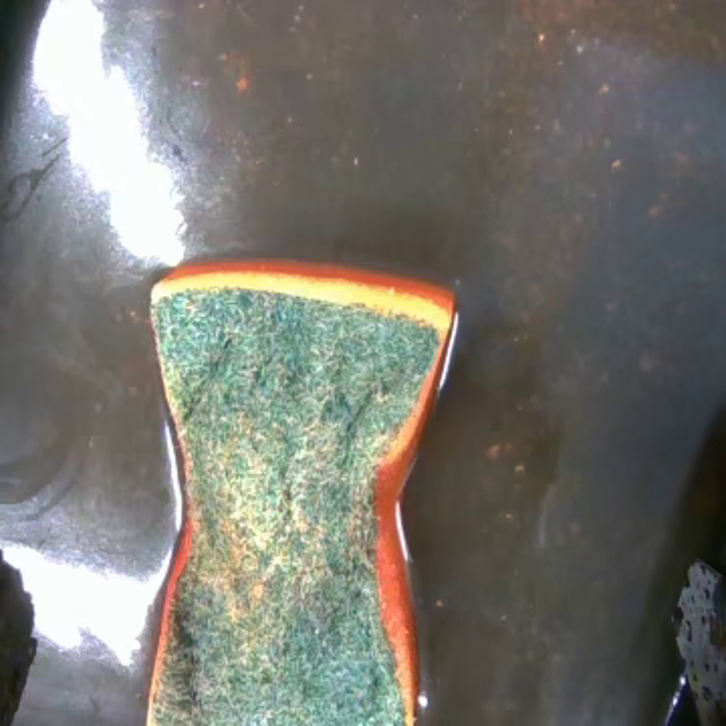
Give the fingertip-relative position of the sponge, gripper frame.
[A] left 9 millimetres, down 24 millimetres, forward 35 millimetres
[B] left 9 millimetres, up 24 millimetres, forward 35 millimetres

B

